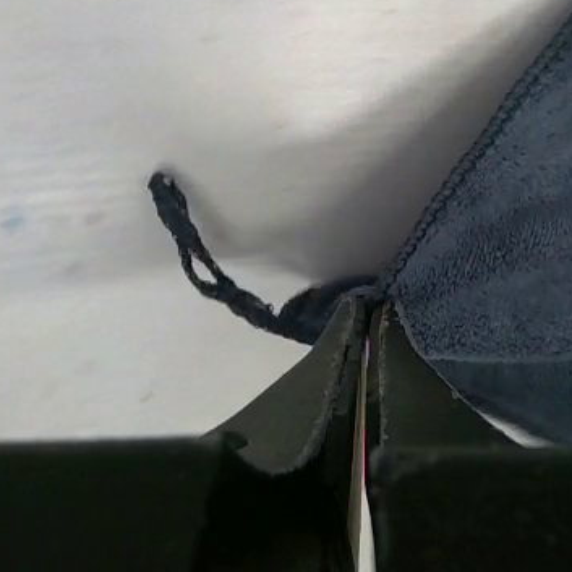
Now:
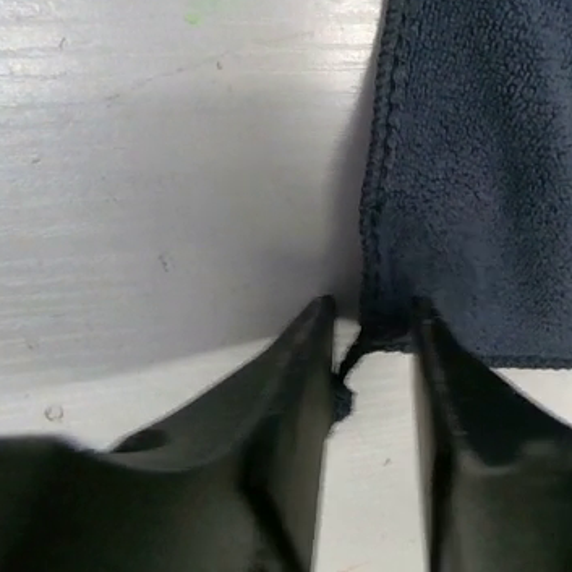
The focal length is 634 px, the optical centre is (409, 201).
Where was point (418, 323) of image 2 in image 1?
on the gripper
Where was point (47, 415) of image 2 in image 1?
out of view
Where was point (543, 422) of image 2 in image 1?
on the gripper
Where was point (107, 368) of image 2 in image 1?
out of view
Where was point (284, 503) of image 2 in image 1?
on the gripper
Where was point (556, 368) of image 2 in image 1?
out of view
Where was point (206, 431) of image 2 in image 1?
on the gripper
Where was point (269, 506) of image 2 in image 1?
on the gripper
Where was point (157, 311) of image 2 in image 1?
out of view
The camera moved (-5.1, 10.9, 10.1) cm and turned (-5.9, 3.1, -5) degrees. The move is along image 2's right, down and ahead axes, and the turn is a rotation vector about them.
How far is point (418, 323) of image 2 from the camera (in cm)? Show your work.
Same point in image 1: it moves with the camera, so can't triangulate
Depth by eye ≈ 12.4 cm
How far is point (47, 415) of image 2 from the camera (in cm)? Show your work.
Same point in image 1: out of view, so can't triangulate
Depth by eye ≈ 14.1 cm
